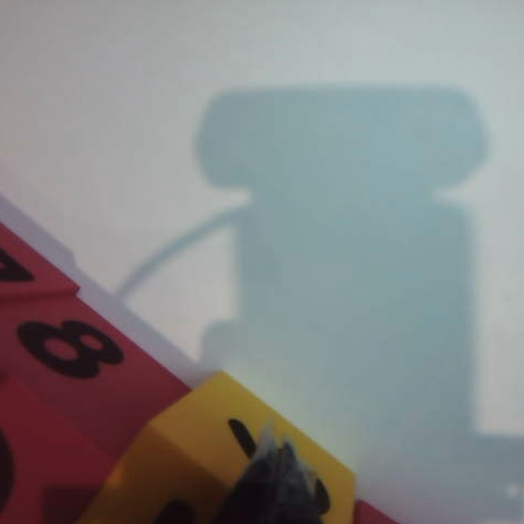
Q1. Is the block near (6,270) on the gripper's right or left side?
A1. left

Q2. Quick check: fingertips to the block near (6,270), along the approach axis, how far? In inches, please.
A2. 1.7in

